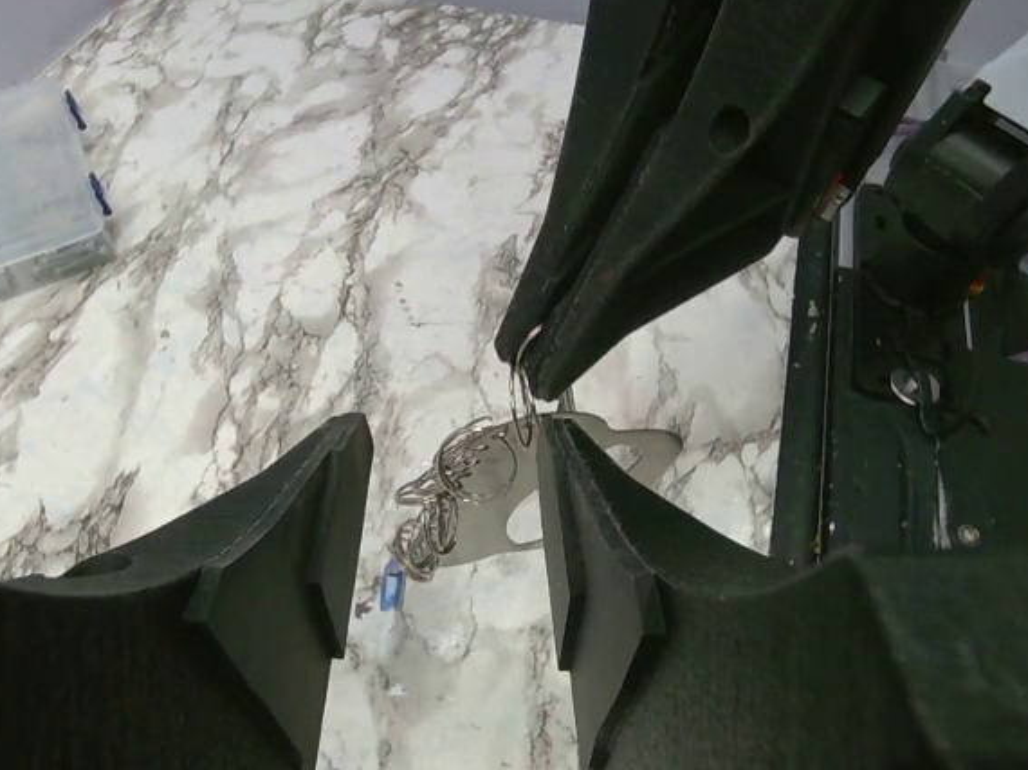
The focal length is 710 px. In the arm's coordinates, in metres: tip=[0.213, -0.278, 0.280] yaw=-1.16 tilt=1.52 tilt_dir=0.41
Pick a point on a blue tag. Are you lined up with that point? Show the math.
Blue tag: at (392, 606)
Where the gripper would land, going straight down: (493, 695)
Offset right in the picture ≈ -0.054 m
Offset up in the picture ≈ 0.042 m
Picture right, in the arm's axes = (cos(yaw), sin(yaw)) = (cos(-1.16), sin(-1.16)) = (0.399, -0.917)
Picture up, in the arm's axes = (-sin(yaw), cos(yaw)) = (0.917, 0.399)
Move = offset right × picture right + offset up × picture up = -0.054 × (0.399, -0.917) + 0.042 × (0.917, 0.399) = (0.017, 0.066) m
Goal = tip + move = (0.213, -0.278) + (0.017, 0.066) = (0.230, -0.212) m
Length of the move = √(0.017² + 0.066²) = 0.068 m
Lined up (within 0.02 m)? 0.068 ≥ 0.02, so no
